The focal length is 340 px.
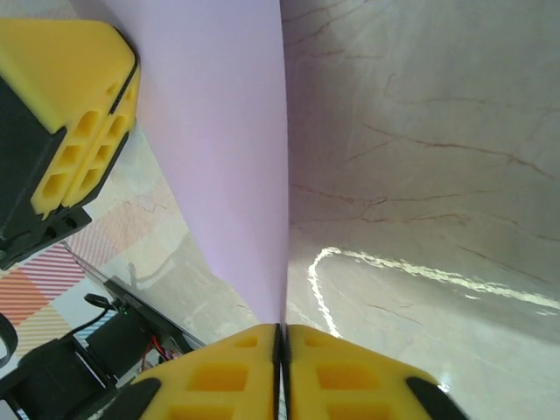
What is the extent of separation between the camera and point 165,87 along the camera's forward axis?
11.5 centimetres

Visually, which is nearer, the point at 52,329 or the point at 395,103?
the point at 395,103

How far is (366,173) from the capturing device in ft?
0.267

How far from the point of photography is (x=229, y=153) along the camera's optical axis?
4.34 inches

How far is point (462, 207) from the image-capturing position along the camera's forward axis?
0.230 ft

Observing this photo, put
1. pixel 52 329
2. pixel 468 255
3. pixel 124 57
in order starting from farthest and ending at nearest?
pixel 52 329
pixel 124 57
pixel 468 255

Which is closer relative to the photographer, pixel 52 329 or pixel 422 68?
pixel 422 68

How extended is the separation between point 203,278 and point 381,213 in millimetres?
143

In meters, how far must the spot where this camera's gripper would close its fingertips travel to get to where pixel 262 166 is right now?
0.050

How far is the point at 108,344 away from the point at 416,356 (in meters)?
0.372

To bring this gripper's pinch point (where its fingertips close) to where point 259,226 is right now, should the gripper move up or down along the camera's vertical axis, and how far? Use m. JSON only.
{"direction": "up", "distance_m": 0.030}

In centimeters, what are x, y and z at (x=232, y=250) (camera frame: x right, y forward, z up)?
(-1.9, 14.9, -1.7)

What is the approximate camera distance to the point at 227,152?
4.35 inches

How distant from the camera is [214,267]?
6.89 inches

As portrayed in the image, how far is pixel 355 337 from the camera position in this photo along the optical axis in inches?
5.01

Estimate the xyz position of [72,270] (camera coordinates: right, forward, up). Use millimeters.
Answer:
(-378, 633, -111)

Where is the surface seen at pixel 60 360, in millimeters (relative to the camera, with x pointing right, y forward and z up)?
(-223, 353, -155)

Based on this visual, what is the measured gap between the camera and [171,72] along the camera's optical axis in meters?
0.108

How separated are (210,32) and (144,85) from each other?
4.8 cm

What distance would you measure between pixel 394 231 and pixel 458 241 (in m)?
0.015

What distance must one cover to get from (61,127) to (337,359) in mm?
94

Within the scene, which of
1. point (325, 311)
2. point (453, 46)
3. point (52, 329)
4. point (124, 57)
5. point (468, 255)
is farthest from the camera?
point (52, 329)

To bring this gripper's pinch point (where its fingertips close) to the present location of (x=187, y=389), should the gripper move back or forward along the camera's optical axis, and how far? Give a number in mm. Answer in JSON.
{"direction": "back", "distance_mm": 32}

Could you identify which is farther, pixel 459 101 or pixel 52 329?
pixel 52 329

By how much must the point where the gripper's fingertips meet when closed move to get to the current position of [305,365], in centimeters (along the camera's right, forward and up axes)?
(0.4, -2.6, 0.5)

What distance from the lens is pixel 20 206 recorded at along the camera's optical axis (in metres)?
0.098

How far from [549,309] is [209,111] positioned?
0.323 ft
